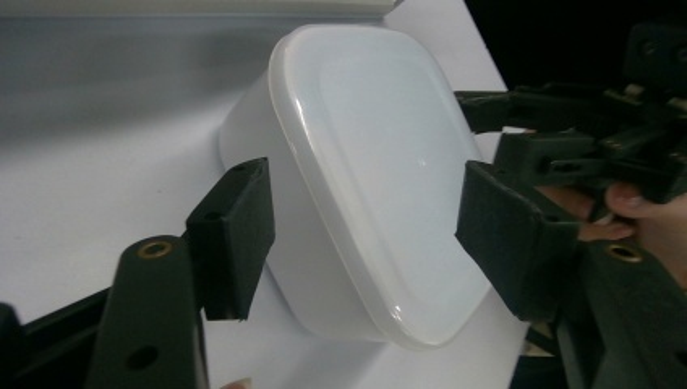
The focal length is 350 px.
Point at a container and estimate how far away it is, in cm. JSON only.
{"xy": [381, 177], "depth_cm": 12.9}
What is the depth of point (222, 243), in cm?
7.2
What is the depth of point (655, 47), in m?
0.172
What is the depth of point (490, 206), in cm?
9.2
